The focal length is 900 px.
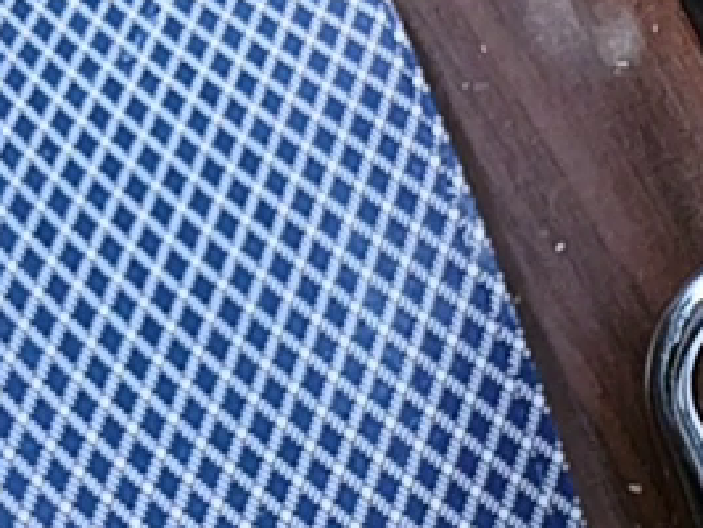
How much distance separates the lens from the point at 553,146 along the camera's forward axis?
130 millimetres

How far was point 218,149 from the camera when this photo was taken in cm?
9.3

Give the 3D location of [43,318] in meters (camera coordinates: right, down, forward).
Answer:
(-0.030, 0.005, 0.083)

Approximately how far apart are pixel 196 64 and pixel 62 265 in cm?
2.7

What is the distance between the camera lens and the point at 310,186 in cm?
9.3

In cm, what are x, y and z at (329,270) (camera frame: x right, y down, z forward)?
(-0.2, 0.1, 9.1)

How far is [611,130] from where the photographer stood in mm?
133

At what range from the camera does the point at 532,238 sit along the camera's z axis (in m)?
0.125

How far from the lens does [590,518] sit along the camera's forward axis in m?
0.118

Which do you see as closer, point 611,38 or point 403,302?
point 403,302

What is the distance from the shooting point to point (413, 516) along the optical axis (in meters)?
0.086

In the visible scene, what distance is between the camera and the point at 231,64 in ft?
0.315

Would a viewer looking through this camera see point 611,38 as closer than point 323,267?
No

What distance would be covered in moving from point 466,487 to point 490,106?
61 millimetres

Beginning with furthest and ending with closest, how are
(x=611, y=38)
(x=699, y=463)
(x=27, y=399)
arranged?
(x=611, y=38) > (x=699, y=463) > (x=27, y=399)

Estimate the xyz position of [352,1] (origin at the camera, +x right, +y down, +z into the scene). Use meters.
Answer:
(0.000, -0.030, 0.101)

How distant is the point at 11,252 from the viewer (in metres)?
0.084

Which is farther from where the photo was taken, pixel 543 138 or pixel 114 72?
pixel 543 138

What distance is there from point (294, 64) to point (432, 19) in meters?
0.040

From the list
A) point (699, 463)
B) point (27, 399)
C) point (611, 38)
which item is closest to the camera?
point (27, 399)

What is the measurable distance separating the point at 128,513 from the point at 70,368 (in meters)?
0.015

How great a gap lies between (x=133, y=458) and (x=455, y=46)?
79 millimetres
